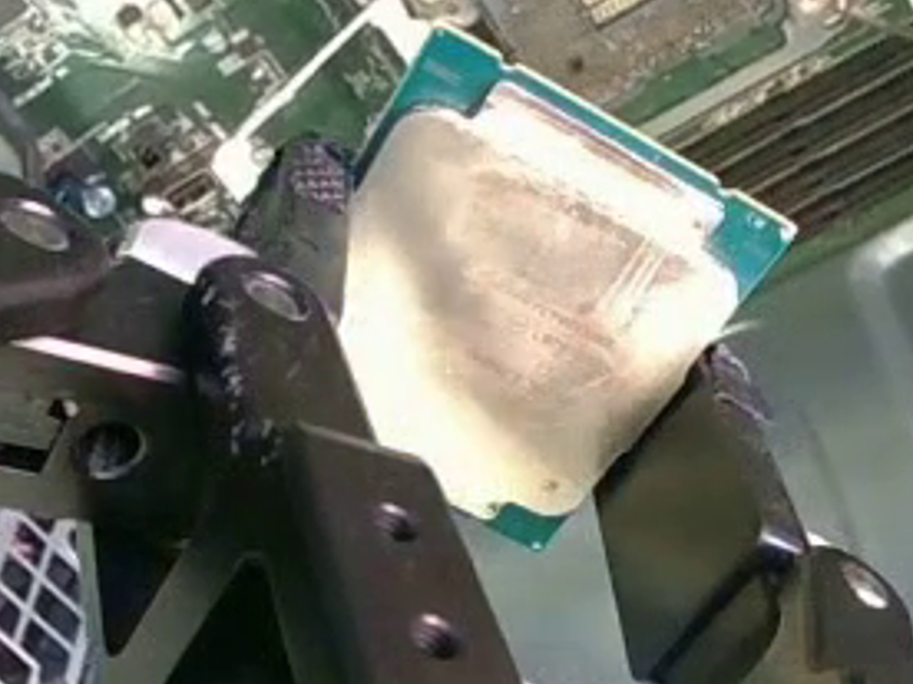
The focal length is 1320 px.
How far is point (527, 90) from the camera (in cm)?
13.5
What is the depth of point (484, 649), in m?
0.080
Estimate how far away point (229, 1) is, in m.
0.297
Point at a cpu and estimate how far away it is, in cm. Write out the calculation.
Pixel: (554, 315)
Edge pixels: (351, 205), (674, 393)
Apparent size = √((674 - 351)² + (393 - 205)²) = 374 px
True size ≈ 4.2 cm
Distance from the camera = focal length × true size / apparent size = 1320 × 4.2 / 374 = 14.8 cm
